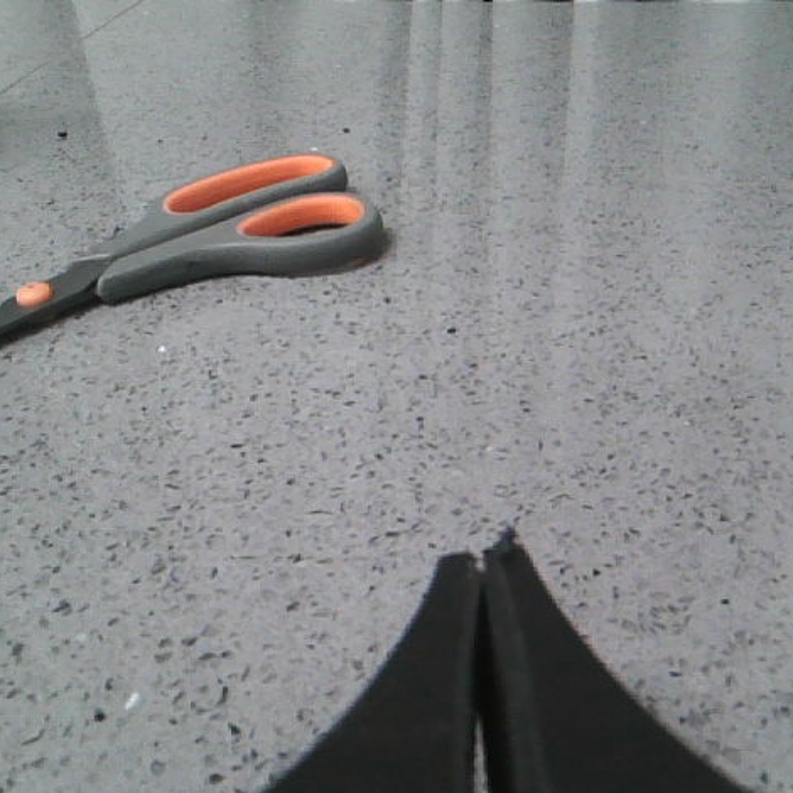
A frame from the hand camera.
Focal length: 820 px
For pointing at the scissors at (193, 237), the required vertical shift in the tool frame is up.
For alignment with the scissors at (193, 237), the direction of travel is left.
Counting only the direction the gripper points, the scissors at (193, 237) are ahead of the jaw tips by 6.9 in.
